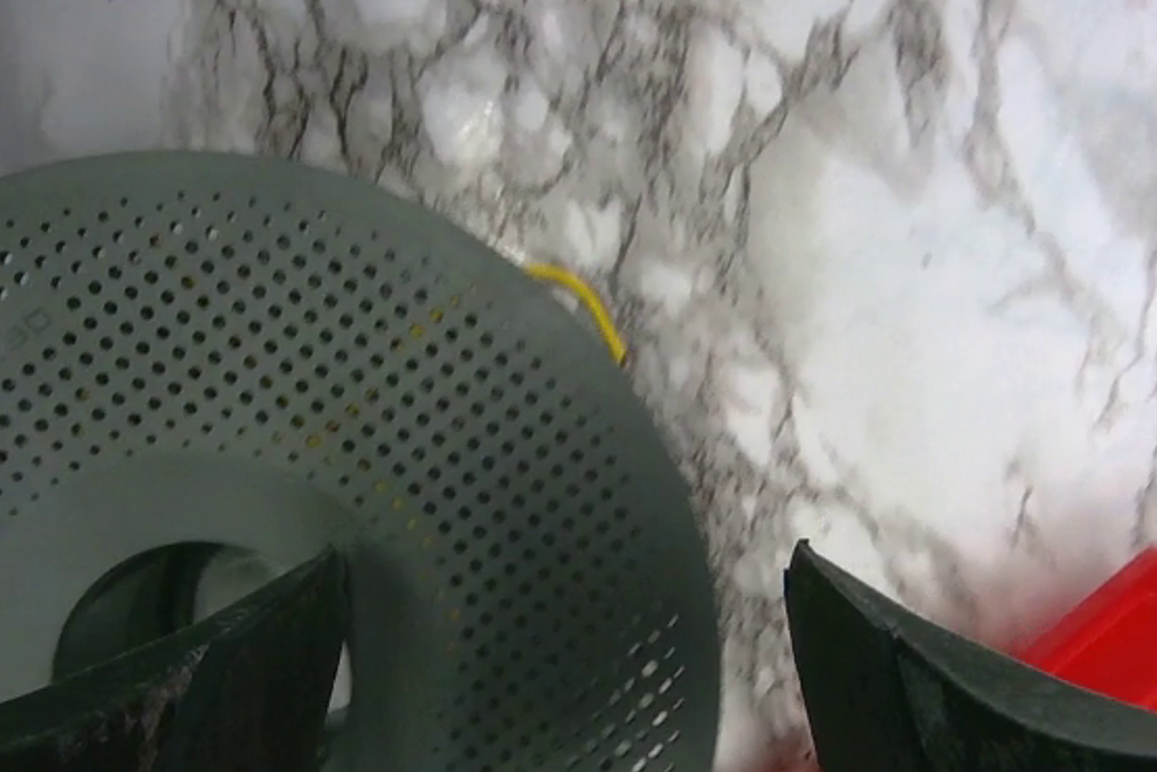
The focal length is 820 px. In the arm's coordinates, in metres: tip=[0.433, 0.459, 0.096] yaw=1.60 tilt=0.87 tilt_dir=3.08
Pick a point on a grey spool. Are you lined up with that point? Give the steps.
Grey spool: at (242, 353)
Where the gripper would land, going straight down: (561, 570)
Gap right in the picture ≈ -0.058 m
Gap up in the picture ≈ 0.041 m
Picture right, in the arm's axes = (cos(yaw), sin(yaw)) = (cos(1.60), sin(1.60)) = (-0.029, 1.000)
Picture up, in the arm's axes = (-sin(yaw), cos(yaw)) = (-1.000, -0.029)
Move = gap right × picture right + gap up × picture up = -0.058 × (-0.029, 1.000) + 0.041 × (-1.000, -0.029) = (-0.039, -0.059) m
Target = tip + move = (0.433, 0.459) + (-0.039, -0.059) = (0.394, 0.400) m
Distance to move = √((-0.039)² + (-0.059)²) = 0.071 m
Lined up (within 0.02 m)? 0.071 ≥ 0.02, so no
